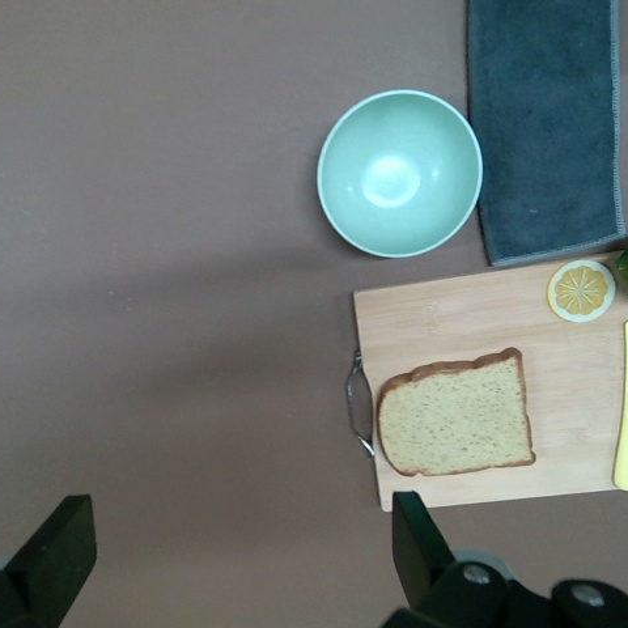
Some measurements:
Turning the camera which way, left or right, would fail to move the lemon slice located at (581, 287) toward the centre of the frame?
Answer:
Left
Does the lemon slice located at (581, 287) fall inside the right half of the frame?
Answer:
Yes
Which image direction, right or left, takes a centred tool away from the cutting board located at (467, 317)?
Answer:
Left
